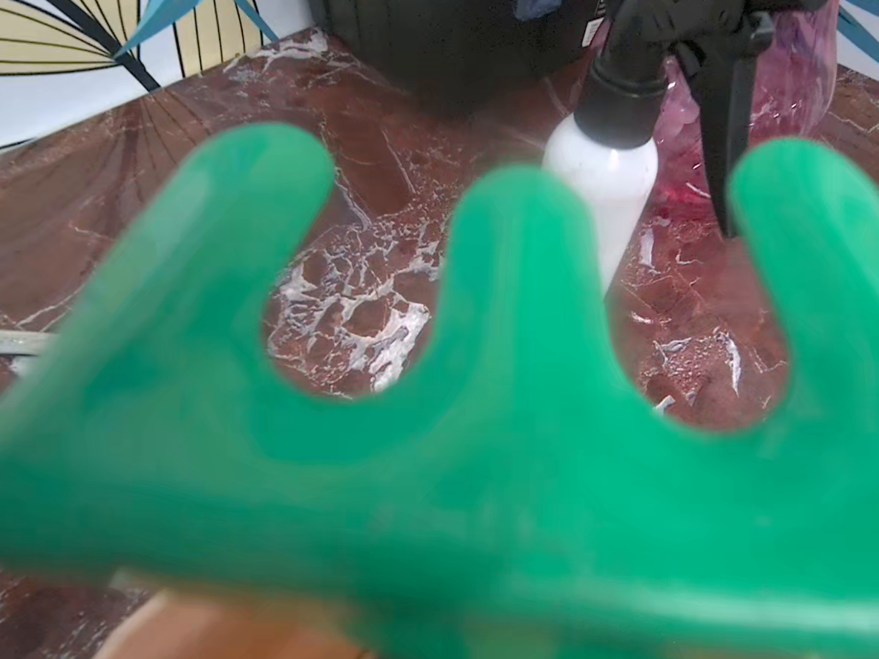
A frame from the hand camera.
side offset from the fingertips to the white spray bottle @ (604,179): Right: 4.6 cm
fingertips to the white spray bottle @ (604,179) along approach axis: 13.3 cm
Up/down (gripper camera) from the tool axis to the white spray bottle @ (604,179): Up
